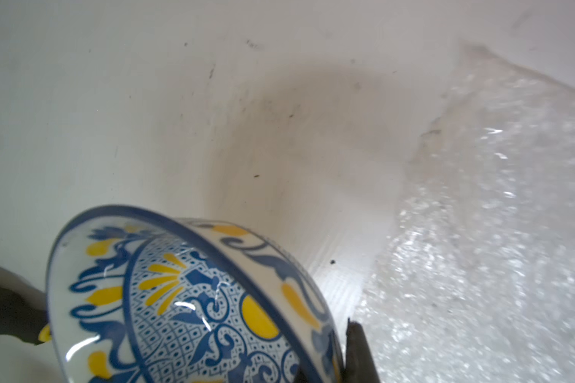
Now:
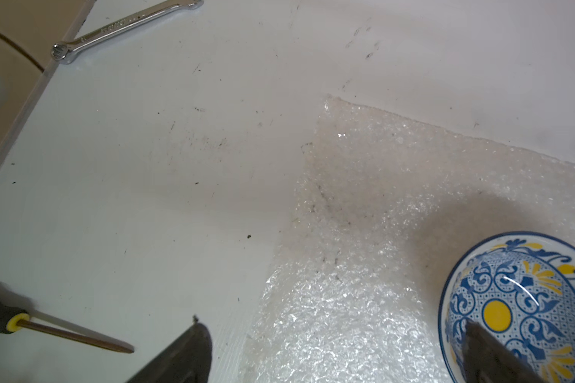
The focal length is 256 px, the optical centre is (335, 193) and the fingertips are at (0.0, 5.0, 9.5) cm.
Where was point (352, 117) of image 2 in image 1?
[518, 99]
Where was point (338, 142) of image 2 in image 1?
[482, 140]
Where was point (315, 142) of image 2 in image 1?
[444, 132]
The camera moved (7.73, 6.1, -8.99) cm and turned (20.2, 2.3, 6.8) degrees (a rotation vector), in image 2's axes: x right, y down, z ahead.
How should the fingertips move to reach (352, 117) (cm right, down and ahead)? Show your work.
In image 1: (518, 99)
Lens distortion: small
With the camera's turn undone = (518, 99) rotated by (-20.2, -2.3, -6.8) degrees = (484, 176)
Shift in x = 484 − 352 = 132 px
Pixels from centre = 484 − 335 = 149 px
Depth = (focal length × move right − pixels from centre × move ahead) / shift = (256 × 7.73 − 149 × (-8.99)) / 132 = (1978.88 − (-1339.51)) / 132 = 3318.39 / 132 = 25.1 cm
Right of the camera ≈ 1.7 cm
Down from the camera ≈ -7.0 cm
From the fingertips = (right, down, depth) − fingertips = (1.7, -7.0, 25.1) − (0.0, 5.0, 9.5) = (1.7, -12.0, 15.6) cm
Is that point where the fingertips would close? no
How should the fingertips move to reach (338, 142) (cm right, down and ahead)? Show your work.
In image 1: (482, 140)
Lens distortion: small
With the camera's turn undone = (482, 140) rotated by (-20.2, -2.3, -6.8) degrees = (464, 215)
Shift in x = 464 − 338 = 126 px
Pixels from centre = 464 − 335 = 129 px
Depth = (focal length × move right − pixels from centre × move ahead) / shift = (256 × 7.73 − 129 × (-8.99)) / 126 = (1978.88 − (-1159.71)) / 126 = 3138.59 / 126 = 24.9 cm
Right of the camera ≈ 0.3 cm
Down from the camera ≈ -4.7 cm
From the fingertips = (right, down, depth) − fingertips = (0.3, -4.7, 24.9) − (0.0, 5.0, 9.5) = (0.3, -9.7, 15.4) cm
Is that point where the fingertips would close? no
